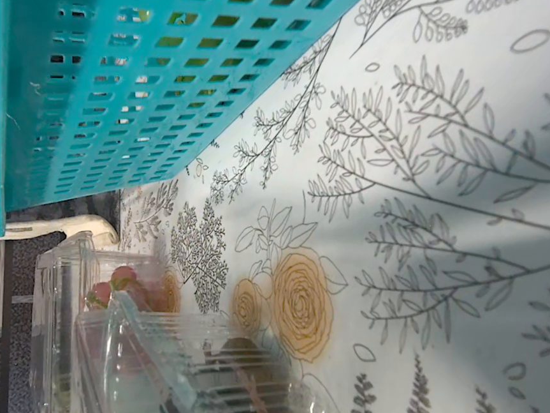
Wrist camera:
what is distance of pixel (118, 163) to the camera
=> approximately 8.4 inches
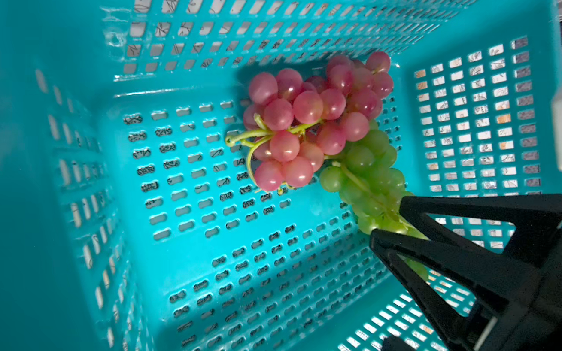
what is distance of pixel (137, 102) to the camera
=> approximately 6.0 inches
